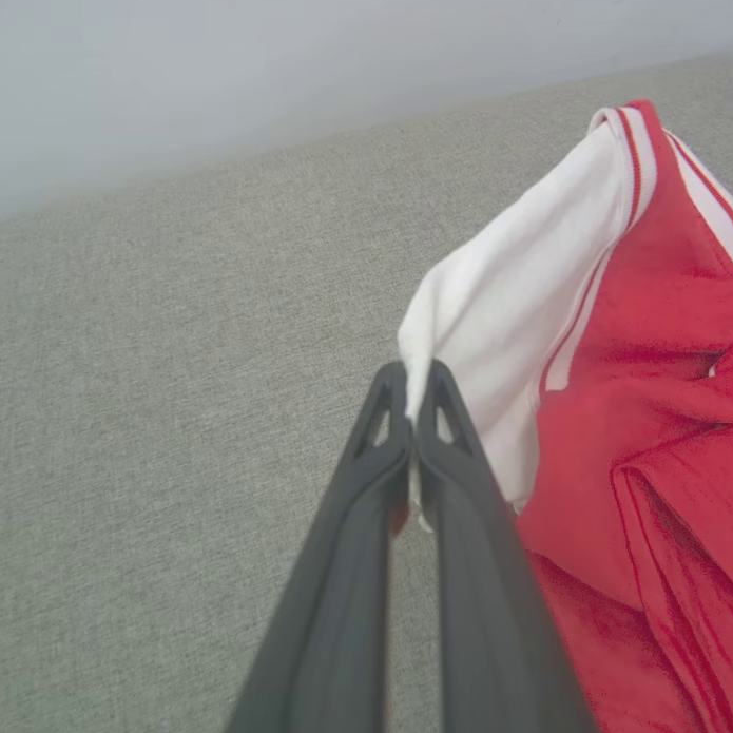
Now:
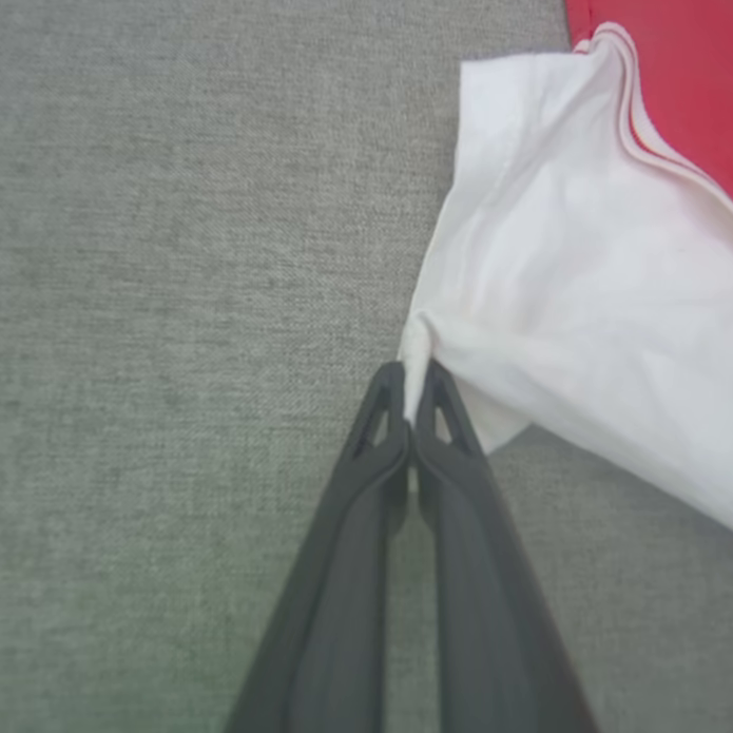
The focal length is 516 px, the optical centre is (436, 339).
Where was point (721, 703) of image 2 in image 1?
out of view
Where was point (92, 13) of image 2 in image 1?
[181, 603]
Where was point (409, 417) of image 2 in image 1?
on the gripper
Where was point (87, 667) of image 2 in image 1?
out of view
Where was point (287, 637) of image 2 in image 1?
on the gripper
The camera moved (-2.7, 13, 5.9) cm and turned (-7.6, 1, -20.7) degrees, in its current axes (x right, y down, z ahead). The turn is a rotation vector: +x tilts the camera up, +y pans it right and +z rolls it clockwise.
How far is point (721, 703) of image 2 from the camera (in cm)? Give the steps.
Same point in image 1: out of view, so can't triangulate
Depth ~ 11.9 cm
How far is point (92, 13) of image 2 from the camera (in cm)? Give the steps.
Same point in image 1: (181, 603)
Lens distortion: too large to triangulate
Depth ~ 14.4 cm
